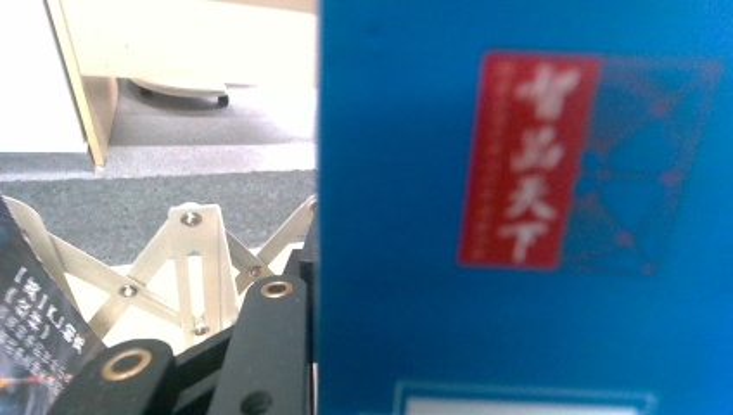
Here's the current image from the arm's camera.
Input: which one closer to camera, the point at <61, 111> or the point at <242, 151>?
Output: point at <61, 111>
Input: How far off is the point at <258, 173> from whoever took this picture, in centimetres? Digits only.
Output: 150
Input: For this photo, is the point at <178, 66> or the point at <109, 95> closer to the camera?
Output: point at <178, 66>
